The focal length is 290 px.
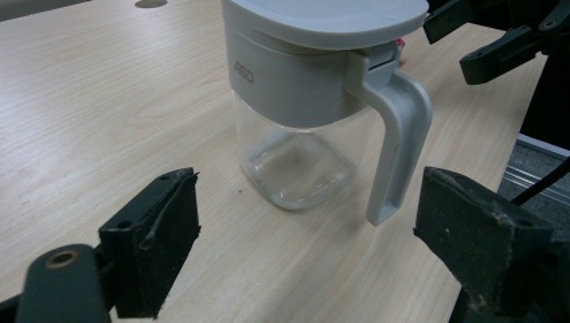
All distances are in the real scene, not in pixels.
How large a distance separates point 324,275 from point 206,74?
21.4 centimetres

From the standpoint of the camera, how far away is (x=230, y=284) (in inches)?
5.69

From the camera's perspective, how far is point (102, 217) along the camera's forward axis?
0.565ft

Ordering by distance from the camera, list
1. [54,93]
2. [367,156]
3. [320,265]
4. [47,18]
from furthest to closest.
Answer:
[47,18], [54,93], [367,156], [320,265]

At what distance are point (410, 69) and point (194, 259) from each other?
248 millimetres

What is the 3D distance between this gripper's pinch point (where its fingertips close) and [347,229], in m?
0.066

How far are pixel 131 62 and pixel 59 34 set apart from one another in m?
0.143

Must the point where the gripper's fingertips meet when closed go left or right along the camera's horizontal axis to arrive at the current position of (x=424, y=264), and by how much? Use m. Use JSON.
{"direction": "right", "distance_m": 0.062}

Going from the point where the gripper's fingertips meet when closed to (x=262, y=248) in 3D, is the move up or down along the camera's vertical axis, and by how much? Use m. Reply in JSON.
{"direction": "down", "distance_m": 0.041}

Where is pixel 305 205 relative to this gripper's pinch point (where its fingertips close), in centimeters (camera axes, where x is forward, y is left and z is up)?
(6.2, -0.3, -2.0)

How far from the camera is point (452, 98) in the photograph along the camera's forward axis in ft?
0.795

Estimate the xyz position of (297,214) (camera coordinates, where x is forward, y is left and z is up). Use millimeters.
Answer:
(171, -8, -32)

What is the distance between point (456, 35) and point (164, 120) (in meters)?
0.315

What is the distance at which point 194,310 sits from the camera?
13.7 cm

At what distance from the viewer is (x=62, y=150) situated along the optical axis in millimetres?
217

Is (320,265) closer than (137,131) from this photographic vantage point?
Yes

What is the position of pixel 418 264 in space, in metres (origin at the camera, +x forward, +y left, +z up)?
(0.149, -0.070, -0.053)

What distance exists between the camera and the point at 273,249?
15.7cm

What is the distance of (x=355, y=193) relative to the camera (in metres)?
0.181

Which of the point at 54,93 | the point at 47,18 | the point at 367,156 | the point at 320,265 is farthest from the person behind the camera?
the point at 47,18

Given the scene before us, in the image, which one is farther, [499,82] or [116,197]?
[499,82]

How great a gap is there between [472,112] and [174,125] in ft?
0.780

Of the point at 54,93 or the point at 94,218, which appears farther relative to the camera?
the point at 54,93

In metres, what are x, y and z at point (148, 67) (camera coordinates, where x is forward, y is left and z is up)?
(0.292, 0.136, 0.094)

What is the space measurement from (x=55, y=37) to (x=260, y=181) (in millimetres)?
352

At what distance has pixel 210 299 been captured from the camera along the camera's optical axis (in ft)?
0.459

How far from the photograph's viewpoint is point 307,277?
14.6 centimetres
